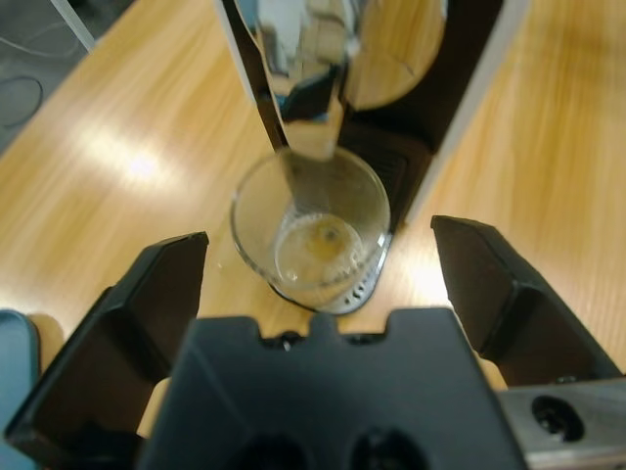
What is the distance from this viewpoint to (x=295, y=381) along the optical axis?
4.8cm

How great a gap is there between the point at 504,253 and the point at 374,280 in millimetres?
124

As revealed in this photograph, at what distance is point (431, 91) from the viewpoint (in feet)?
0.33

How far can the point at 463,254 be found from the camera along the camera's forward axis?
0.328 ft

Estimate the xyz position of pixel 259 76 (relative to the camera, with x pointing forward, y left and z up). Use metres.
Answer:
(0.116, 0.024, 0.071)

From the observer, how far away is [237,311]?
22.9 centimetres

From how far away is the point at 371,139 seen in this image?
128mm

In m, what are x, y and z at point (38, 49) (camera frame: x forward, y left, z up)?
(1.526, 1.562, 1.135)

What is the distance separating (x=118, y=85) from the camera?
1.033 ft

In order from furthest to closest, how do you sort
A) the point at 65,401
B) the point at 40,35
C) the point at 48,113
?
the point at 40,35, the point at 48,113, the point at 65,401

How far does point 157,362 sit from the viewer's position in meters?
0.08

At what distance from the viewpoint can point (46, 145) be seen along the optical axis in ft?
0.96

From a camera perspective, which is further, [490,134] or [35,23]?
[35,23]

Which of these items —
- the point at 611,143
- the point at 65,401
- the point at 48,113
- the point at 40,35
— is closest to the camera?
the point at 65,401

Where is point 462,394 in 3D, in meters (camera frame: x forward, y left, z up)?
(0.046, -0.022, -0.022)

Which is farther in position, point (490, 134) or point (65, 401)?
point (490, 134)

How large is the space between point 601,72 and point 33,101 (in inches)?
83.31

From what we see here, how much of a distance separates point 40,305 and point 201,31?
331 millimetres

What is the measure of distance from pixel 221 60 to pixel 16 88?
1.96 meters

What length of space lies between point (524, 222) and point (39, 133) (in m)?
0.48

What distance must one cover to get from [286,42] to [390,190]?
9.9 cm

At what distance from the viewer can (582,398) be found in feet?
0.16

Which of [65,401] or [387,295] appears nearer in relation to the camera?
[65,401]
